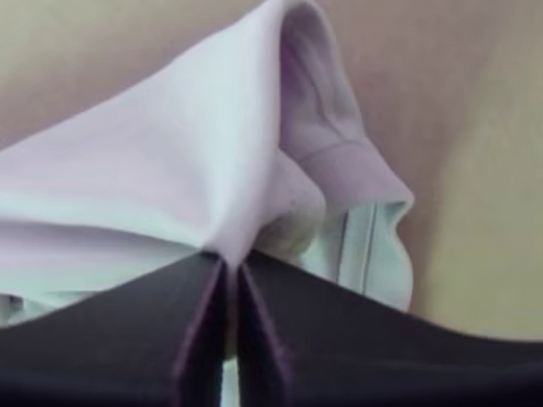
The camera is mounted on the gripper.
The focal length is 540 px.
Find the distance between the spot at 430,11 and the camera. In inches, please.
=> About 6.8 inches.
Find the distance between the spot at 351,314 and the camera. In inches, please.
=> About 2.7 inches.
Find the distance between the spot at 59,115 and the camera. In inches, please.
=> About 8.1 inches.
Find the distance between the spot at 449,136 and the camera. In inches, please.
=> About 7.0 inches.
